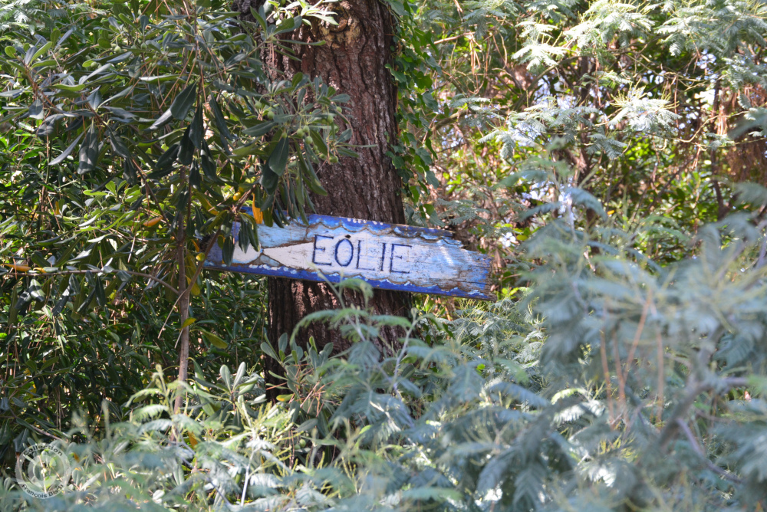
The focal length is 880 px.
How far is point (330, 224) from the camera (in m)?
2.360
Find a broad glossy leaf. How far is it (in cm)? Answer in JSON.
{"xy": [89, 152], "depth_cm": 203.9}
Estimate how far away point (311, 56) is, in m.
2.456
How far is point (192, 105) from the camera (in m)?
2.006
